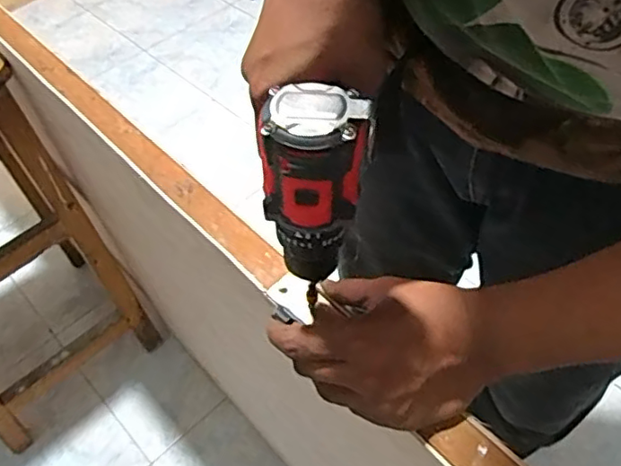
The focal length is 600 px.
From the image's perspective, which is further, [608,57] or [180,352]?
[180,352]

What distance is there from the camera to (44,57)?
69.8cm

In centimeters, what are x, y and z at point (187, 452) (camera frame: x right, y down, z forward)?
(-25.1, 44.1, 122.1)

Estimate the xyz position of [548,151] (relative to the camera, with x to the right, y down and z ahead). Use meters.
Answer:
(0.170, -0.059, 0.437)

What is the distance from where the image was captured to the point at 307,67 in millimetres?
341

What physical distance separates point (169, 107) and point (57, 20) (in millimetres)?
756

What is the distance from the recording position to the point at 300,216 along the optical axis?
1.127 feet

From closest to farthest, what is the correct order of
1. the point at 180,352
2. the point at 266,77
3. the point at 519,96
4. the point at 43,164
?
the point at 266,77
the point at 519,96
the point at 43,164
the point at 180,352

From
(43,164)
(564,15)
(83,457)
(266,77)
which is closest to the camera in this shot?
(564,15)

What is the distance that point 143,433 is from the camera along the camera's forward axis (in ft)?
4.085

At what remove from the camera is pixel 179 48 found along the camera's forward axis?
213.0 centimetres

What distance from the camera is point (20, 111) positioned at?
0.810 m

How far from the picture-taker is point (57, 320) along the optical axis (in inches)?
57.38

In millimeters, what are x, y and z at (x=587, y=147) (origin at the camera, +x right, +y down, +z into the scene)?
(192, -60, 426)

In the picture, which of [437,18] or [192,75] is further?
[192,75]

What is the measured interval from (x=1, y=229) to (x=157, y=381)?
0.671 m

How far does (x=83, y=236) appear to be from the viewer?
1.043m

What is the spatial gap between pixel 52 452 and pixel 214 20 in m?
1.662

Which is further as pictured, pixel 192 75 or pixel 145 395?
pixel 192 75

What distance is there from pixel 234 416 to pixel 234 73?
123.5 cm

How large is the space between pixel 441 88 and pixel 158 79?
171.7 centimetres

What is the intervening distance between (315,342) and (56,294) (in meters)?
1.271

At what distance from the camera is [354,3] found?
0.334 m
